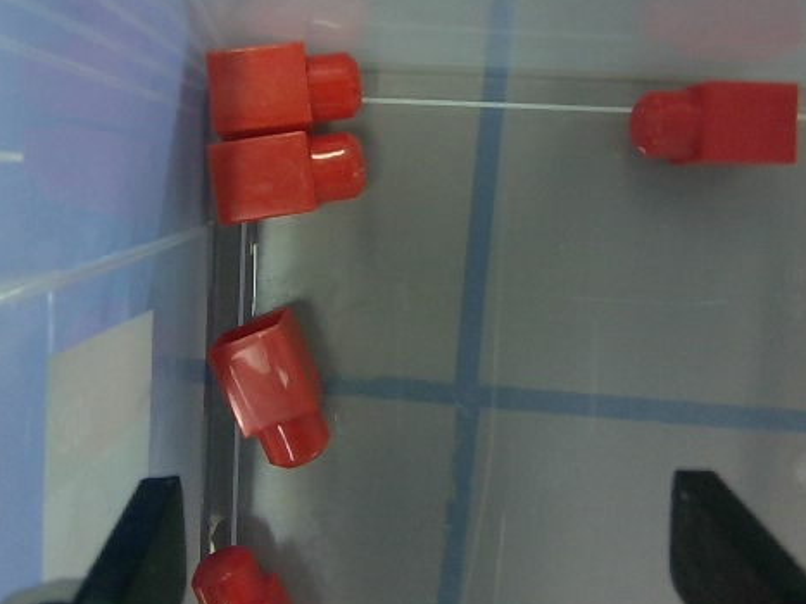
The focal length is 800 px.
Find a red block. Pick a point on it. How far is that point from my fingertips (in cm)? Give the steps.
Where the fingertips would meet: at (422, 490), depth ≈ 16.0 cm
Red block: at (722, 123), depth ≈ 30.2 cm
Forward = object depth - fingertip depth = 30.2 - 16.0 = 14.2 cm
Right of the fingertips ≈ 12.4 cm
Down from the fingertips ≈ -8.8 cm
Total distance = √(forward² + right² + down²) = √(14.2² + 12.4² + (-8.8)²) = 20.8 cm
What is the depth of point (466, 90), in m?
0.330
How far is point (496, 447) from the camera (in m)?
0.338
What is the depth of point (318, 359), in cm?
33.5
